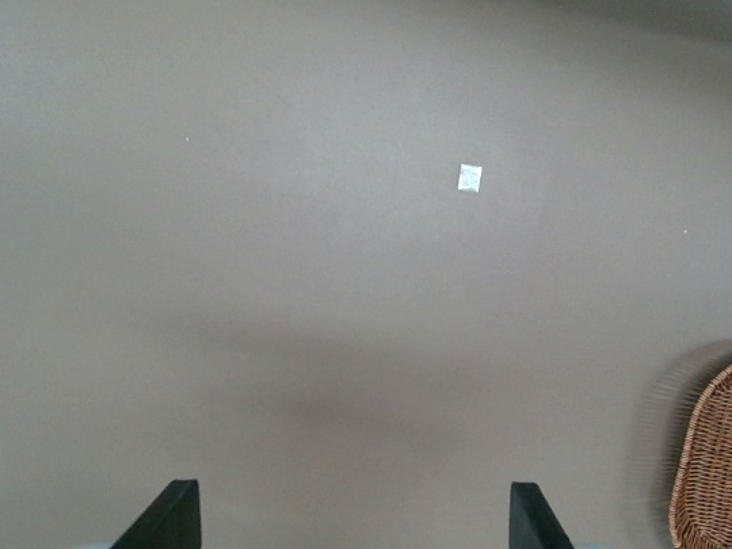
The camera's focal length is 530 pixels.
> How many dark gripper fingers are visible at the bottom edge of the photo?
Two fingers
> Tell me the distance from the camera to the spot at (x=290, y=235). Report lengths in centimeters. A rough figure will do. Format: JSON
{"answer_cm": 60}
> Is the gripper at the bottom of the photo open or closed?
The gripper is open.
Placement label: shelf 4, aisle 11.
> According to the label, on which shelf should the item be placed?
Shelf 4
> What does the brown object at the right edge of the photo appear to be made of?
Woven wicker
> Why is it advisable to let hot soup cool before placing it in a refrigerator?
Hot soup can warm the refrigerator and the other food stored inside it.
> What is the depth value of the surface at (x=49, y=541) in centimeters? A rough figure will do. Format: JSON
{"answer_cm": 63}
